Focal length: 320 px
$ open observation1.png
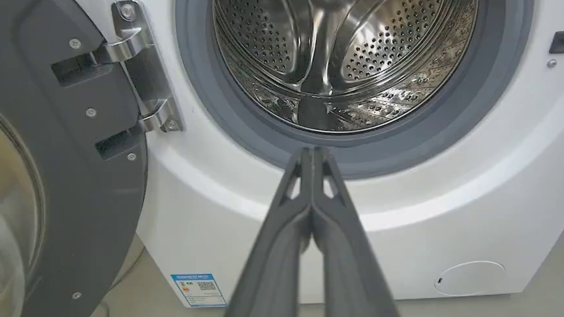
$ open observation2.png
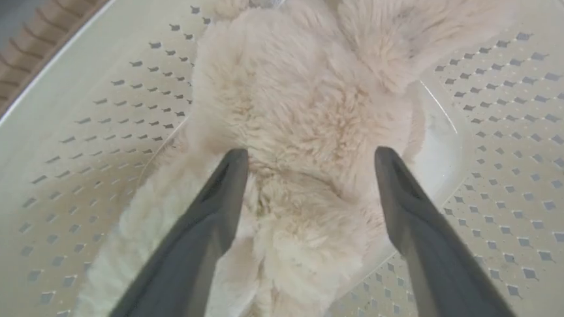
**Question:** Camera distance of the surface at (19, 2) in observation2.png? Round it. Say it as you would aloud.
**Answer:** Eleven inches.

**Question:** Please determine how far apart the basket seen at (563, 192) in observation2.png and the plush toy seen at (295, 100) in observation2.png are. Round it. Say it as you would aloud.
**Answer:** Six inches.

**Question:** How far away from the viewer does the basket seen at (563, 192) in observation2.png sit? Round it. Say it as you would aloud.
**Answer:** Six inches.

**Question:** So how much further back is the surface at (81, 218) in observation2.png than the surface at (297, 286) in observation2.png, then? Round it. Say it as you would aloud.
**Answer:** Three inches.

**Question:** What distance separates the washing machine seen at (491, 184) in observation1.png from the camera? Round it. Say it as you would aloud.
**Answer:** Fifteen inches.

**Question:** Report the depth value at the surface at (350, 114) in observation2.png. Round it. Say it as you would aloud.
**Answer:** Five inches.

